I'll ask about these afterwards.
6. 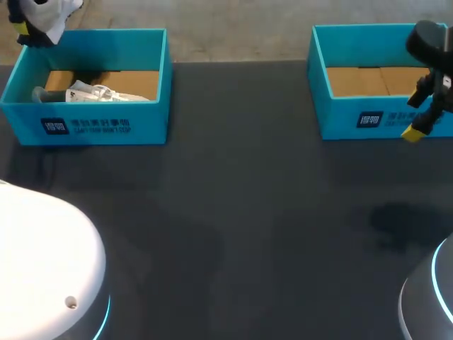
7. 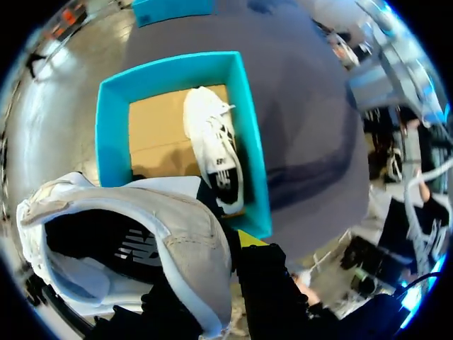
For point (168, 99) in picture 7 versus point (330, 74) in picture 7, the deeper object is point (330, 74) in picture 7.
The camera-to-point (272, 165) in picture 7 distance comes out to 0.40 meters.
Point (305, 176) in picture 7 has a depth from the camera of 0.41 meters.
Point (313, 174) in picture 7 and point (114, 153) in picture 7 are 0.54 meters apart.
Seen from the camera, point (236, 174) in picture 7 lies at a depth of 0.29 meters.
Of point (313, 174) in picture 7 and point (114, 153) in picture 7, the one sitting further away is point (313, 174) in picture 7.
